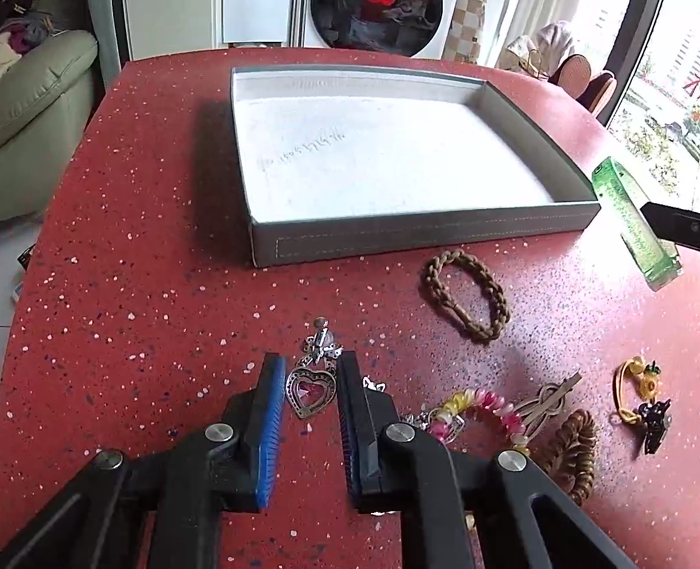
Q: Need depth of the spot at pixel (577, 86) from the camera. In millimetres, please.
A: 798 millimetres.
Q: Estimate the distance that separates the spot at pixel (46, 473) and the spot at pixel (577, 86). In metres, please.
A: 1.261 metres.
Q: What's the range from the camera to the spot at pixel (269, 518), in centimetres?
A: 12.7 centimetres.
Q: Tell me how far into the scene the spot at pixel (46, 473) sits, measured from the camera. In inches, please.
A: 4.3 inches.
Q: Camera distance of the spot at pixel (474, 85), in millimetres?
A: 357 millimetres.
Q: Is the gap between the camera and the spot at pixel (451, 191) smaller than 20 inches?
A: Yes.
